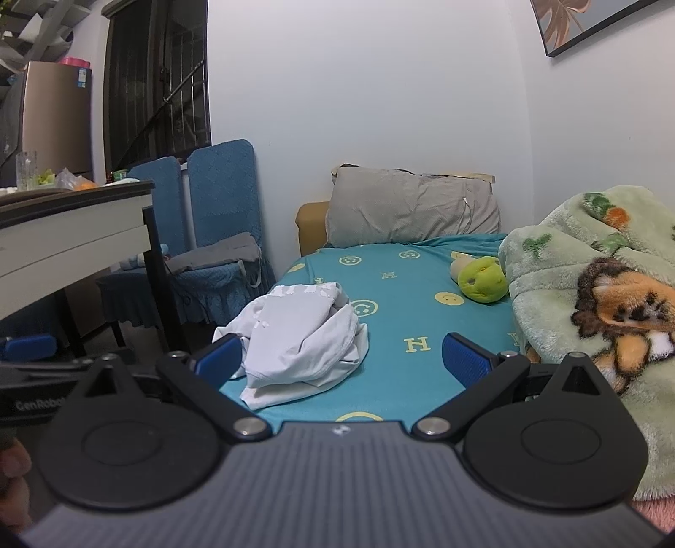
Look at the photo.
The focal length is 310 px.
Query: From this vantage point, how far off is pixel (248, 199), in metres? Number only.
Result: 1.42
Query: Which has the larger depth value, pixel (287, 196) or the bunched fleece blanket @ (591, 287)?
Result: pixel (287, 196)
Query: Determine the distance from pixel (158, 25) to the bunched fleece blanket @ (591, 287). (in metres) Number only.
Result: 2.36
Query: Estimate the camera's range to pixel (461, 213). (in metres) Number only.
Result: 1.12
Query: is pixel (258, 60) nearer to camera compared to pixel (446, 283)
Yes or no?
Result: No
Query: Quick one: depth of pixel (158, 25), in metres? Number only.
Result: 1.31
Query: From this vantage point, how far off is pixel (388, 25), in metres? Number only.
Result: 1.16
